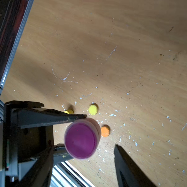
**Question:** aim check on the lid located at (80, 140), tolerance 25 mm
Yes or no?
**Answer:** yes

